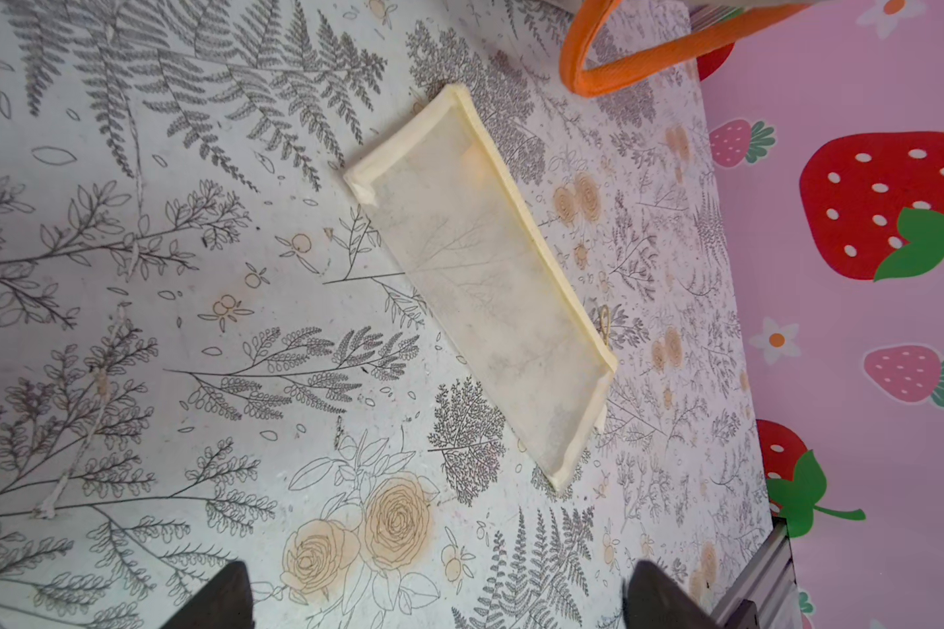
How far left/right must the TCP travel to sit in line with the floral-printed table cover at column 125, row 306 in inches? Answer in JSON. Use signs: + is right.
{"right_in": -4.3}
What depth does the camera see the floral-printed table cover at in inches? Answer in JSON.
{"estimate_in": 5.9}
Along the gripper frame's vertical axis, how far is the floral-printed table cover from where the gripper points in inches? Answer in JSON. Positive means down.
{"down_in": -1.0}
